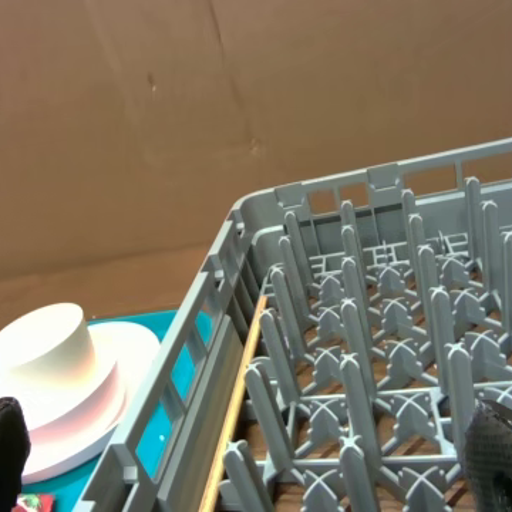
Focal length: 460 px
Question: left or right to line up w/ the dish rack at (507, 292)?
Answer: right

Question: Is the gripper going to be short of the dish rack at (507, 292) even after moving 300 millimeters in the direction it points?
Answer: No

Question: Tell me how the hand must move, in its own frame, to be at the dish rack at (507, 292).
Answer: 182 millimeters right; 86 millimeters down; 210 millimeters forward

